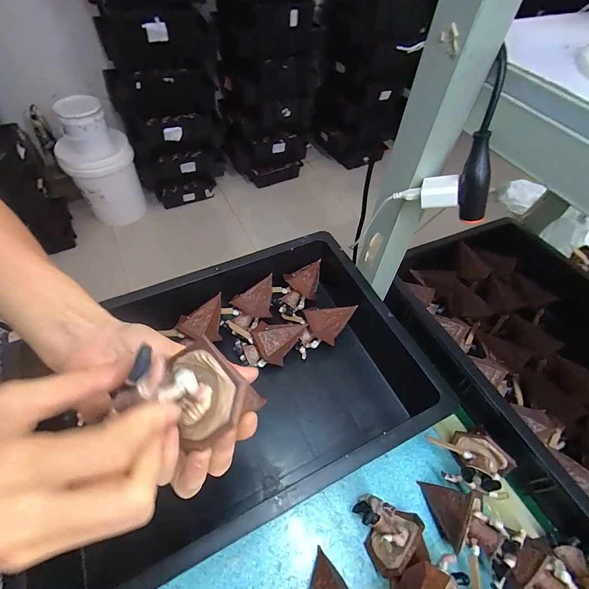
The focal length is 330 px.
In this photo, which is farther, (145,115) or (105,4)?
(145,115)

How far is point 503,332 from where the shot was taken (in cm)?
54.3

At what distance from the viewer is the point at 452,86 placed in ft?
0.855

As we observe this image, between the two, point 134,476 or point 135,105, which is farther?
point 135,105

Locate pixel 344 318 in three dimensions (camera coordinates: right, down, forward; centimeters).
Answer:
(7.3, 3.4, 47.7)

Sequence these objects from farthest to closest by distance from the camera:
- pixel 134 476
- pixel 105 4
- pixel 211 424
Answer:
pixel 105 4 > pixel 211 424 > pixel 134 476

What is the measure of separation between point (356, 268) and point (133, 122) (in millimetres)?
1415

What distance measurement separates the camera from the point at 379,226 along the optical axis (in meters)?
0.399

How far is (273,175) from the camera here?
1776 mm

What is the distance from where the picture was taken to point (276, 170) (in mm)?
1766

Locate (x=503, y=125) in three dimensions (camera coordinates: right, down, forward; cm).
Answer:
(17.2, -13.9, 27.1)

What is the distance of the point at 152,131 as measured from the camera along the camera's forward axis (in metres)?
1.403

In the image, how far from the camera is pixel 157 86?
126.9 centimetres

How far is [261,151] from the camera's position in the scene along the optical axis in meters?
1.652

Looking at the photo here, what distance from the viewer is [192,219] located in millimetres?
1850

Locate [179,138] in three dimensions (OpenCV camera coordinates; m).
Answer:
(-0.490, -0.665, 1.402)

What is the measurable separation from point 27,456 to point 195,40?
4.913ft

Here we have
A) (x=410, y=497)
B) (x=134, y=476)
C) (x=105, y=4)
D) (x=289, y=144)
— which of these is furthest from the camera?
(x=289, y=144)

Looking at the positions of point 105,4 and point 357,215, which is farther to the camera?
point 357,215

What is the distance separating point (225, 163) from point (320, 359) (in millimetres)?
1465

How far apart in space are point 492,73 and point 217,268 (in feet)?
1.207

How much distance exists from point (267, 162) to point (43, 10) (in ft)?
3.267

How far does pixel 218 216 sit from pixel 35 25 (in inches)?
39.07
